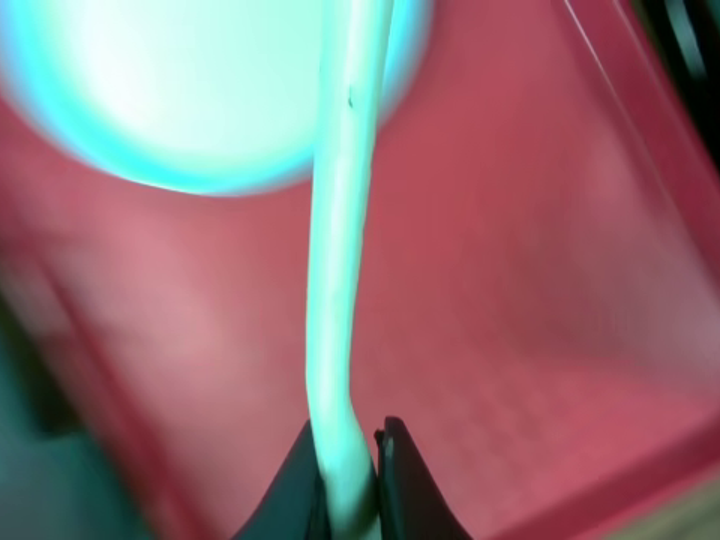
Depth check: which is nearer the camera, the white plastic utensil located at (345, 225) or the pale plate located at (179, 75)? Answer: the white plastic utensil
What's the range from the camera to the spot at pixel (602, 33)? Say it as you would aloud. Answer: twenty-two centimetres
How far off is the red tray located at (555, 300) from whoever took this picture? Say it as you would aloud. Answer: twenty-three centimetres
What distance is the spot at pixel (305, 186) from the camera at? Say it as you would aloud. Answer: twenty-three centimetres
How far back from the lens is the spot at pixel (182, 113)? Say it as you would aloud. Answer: twenty-three centimetres
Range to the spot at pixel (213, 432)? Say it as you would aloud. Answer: twenty-four centimetres
